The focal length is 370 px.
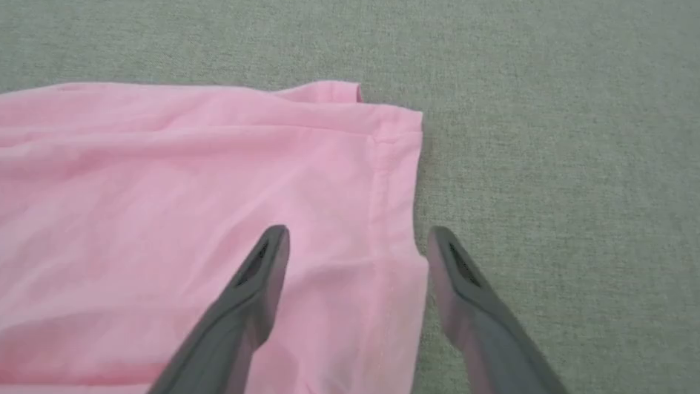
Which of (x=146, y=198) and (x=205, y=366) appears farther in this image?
(x=146, y=198)

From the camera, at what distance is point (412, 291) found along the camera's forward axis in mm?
147

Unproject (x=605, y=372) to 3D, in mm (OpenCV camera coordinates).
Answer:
(98, 68, 138)

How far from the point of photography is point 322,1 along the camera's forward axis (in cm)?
22.4

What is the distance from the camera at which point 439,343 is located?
14.0cm

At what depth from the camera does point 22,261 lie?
14.8cm

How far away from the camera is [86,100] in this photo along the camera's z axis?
0.179 metres

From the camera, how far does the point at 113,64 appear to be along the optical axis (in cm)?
19.8

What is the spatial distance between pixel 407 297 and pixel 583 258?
0.078 metres

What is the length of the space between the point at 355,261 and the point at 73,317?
109 mm

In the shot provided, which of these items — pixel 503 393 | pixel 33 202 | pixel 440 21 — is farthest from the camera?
pixel 440 21

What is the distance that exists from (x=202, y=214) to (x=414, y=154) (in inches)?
3.85

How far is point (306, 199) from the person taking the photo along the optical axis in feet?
0.522

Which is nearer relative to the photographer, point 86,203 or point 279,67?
point 86,203

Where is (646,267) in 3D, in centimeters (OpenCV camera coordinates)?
(12.8, 3.1, 15.4)

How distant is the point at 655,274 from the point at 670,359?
0.111ft

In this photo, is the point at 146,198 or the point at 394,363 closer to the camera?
the point at 394,363

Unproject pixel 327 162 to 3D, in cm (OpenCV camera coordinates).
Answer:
(-1.1, -1.5, 16.8)

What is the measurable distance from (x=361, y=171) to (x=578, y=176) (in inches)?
4.05

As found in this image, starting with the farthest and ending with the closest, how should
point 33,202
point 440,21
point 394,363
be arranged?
1. point 440,21
2. point 33,202
3. point 394,363

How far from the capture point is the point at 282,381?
13.4cm

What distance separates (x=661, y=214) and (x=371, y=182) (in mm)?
135

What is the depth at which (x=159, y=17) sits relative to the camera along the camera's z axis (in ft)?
0.715
